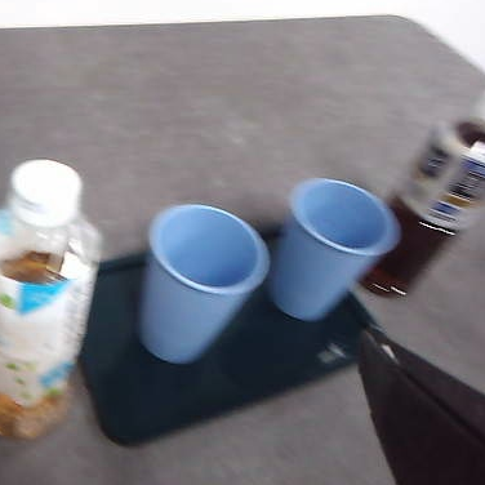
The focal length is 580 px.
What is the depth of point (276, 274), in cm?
49.7
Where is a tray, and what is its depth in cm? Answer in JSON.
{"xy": [267, 354], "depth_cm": 47.7}
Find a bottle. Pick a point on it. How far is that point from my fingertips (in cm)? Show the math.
Where the fingertips would meet: at (174, 350), depth ≈ 12.3 cm
Bottle: at (471, 154), depth ≈ 44.6 cm
Ahead = object depth - fingertip depth = 44.6 - 12.3 = 32.3 cm
Right of the fingertips ≈ 22.8 cm
Down from the fingertips ≈ -7.2 cm
Straight-line distance = √(ahead² + right² + down²) = √(32.3² + 22.8² + (-7.2)²) = 40.2 cm
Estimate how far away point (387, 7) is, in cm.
100.9
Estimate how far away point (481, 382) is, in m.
0.51
